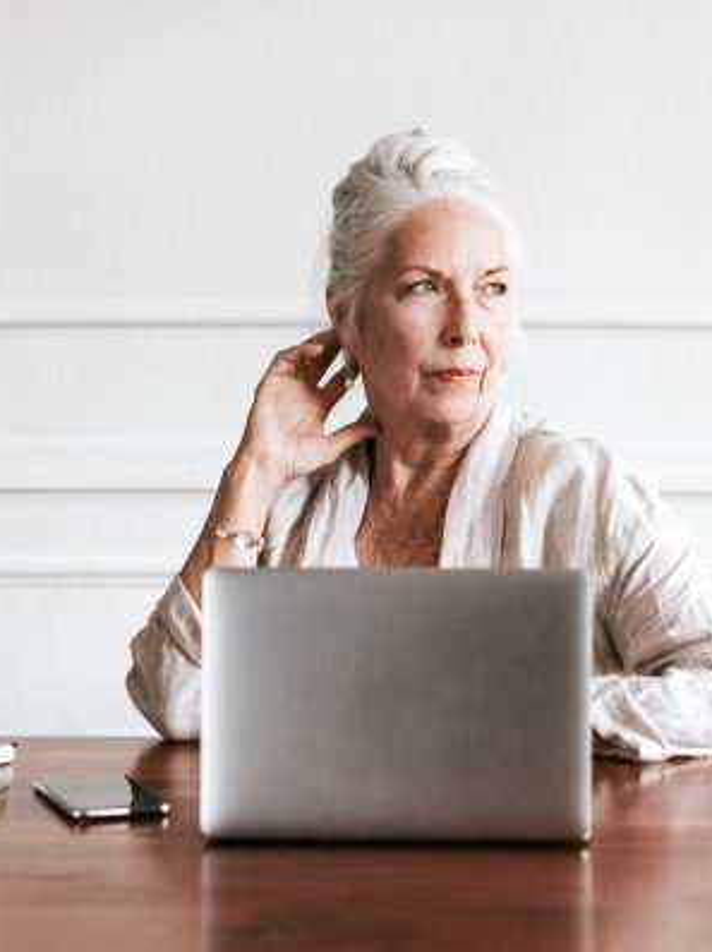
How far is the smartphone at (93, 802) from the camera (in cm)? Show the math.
Edge pixels: (40, 799), (163, 799)
Physical size across the view ~ 10.6 cm
Apparent size = 163 - 40 = 123 px
Focal length ~ 1810 px
Distance from the camera = focal length * physical size / apparent size = 1810 * 10.6 / 123 = 156.0 cm
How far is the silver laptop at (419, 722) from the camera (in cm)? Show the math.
Edge pixels: (200, 705), (589, 705)
Physical size across the view ~ 29.3 cm
Apparent size = 589 - 200 = 389 px
Distance from the camera = focal length * physical size / apparent size = 1810 * 29.3 / 389 = 136.3 cm
